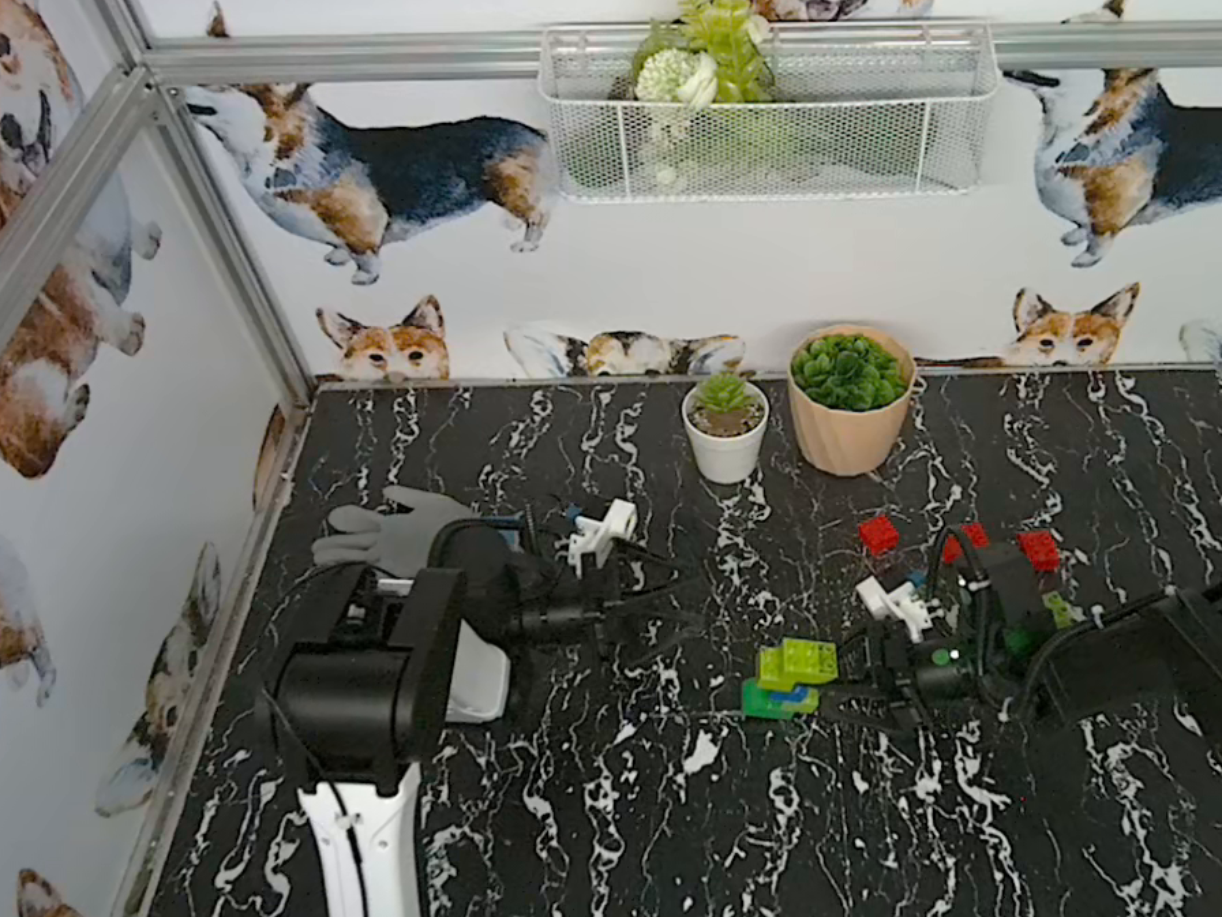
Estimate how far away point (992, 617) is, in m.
0.84
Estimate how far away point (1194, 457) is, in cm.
116.9
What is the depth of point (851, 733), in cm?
94.9
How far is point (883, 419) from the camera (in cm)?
106.3
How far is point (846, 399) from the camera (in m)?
1.07
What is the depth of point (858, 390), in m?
1.07
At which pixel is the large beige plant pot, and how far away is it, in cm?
(850, 388), 107.1 cm
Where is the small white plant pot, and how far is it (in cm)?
(727, 419), 109.9 cm
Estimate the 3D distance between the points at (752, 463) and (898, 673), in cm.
34.6
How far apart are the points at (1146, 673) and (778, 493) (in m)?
0.54
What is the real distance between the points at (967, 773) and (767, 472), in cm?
39.6
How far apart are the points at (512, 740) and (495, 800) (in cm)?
5.8
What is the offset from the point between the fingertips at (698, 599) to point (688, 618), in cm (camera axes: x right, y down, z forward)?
-1.2, 2.3, 4.1
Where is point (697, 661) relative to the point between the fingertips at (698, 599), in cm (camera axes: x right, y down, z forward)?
-0.5, 7.2, 9.0
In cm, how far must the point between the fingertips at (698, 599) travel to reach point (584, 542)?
11.8
